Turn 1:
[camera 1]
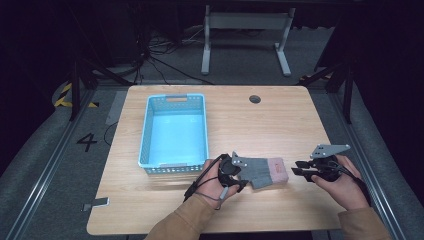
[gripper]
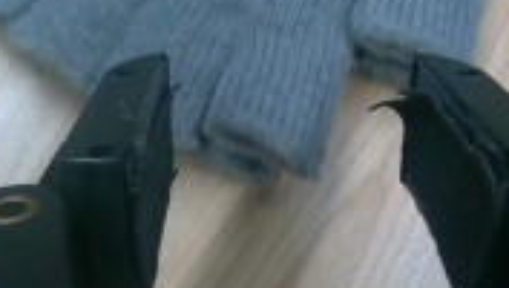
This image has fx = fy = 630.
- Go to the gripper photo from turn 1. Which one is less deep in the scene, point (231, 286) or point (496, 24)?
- point (231, 286)
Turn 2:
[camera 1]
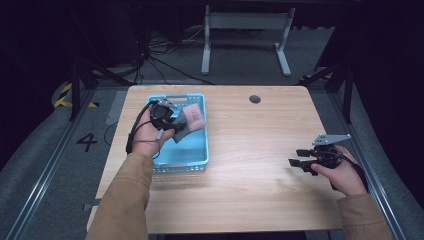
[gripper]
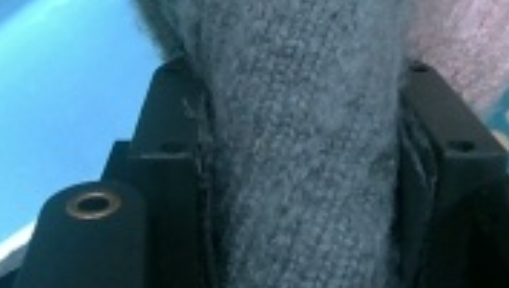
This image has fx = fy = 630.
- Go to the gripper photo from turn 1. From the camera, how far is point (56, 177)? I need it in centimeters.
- 7.8 cm
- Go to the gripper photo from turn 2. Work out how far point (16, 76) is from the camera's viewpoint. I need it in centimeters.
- 24.1 cm
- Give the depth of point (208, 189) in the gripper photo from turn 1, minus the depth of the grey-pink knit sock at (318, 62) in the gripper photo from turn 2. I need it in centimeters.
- 5.6 cm
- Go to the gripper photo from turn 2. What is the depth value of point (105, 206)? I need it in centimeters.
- 7.6 cm
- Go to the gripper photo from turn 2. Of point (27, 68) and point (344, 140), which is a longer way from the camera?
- point (27, 68)
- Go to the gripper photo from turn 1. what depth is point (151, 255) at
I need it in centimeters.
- 8.9 cm
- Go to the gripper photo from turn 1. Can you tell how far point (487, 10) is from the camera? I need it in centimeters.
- 16.3 cm
